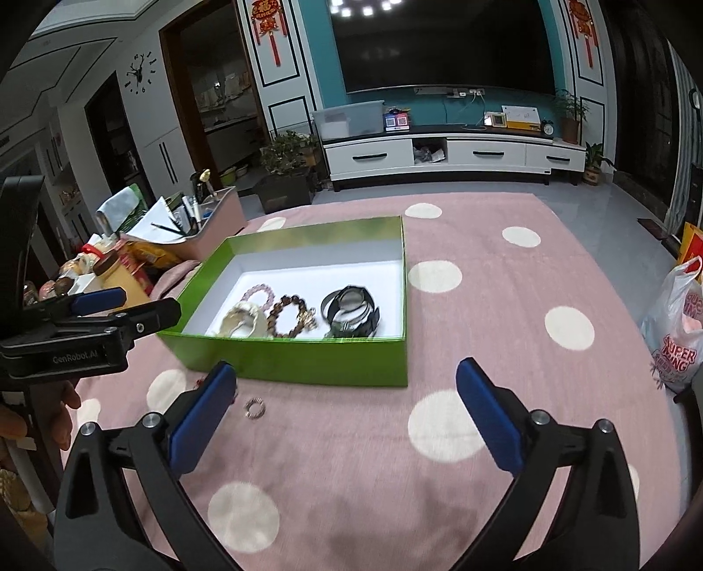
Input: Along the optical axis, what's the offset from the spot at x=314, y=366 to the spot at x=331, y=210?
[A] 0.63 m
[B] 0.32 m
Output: [B]
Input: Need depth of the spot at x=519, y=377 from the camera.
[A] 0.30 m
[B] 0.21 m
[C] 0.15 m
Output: [B]
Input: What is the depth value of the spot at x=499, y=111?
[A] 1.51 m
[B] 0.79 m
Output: [A]
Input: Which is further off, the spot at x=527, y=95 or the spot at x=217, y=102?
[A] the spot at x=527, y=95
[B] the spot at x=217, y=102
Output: [B]
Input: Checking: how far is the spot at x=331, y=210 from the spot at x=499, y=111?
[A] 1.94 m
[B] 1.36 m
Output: [A]
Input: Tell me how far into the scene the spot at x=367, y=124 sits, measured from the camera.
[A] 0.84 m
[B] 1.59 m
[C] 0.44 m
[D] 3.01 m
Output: [B]
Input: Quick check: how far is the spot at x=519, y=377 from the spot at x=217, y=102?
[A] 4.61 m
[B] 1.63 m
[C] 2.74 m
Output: [A]
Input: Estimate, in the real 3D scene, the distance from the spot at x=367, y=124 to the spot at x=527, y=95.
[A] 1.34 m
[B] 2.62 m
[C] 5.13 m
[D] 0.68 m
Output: [A]
